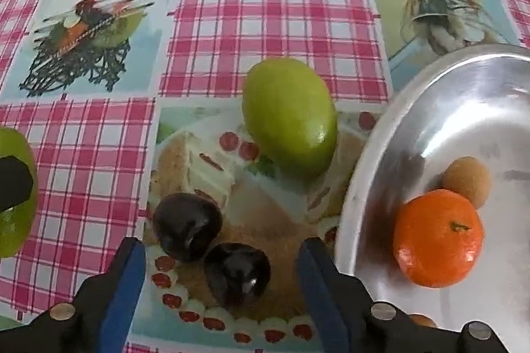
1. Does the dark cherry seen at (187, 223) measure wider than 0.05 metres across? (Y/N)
N
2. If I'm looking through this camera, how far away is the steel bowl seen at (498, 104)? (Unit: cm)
The steel bowl seen at (498, 104) sits about 14.4 centimetres away.
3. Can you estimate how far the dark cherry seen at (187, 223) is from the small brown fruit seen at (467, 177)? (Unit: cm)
roughly 12.3 centimetres
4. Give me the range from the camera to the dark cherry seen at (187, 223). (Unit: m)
Looks like 0.134 metres.
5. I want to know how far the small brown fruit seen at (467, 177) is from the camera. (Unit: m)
Looks like 0.124 metres.
